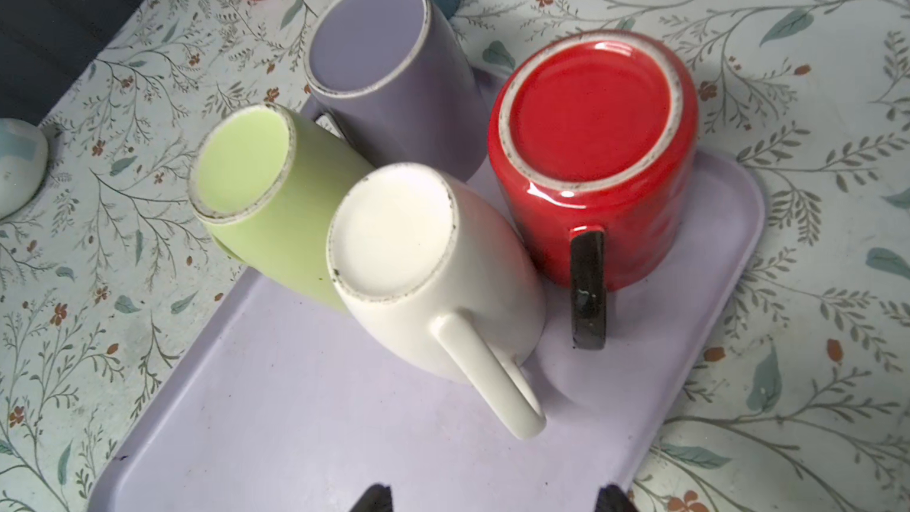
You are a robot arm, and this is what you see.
Assuming grippers parked at each side edge of the image and the closer one picks things up, will the left gripper pick up the lilac tray at 288,417?
A. no
B. yes
B
Pushing the red mug at 591,136 in a straight line until it touches the white mug at 434,276: which way does the red mug at 591,136 travel in the camera's view, left or right?
A. right
B. left
B
If a cover slid in from the right edge of the image, would the white mug at 434,276 be hidden after or before the red mug at 591,136?
A. before
B. after
B
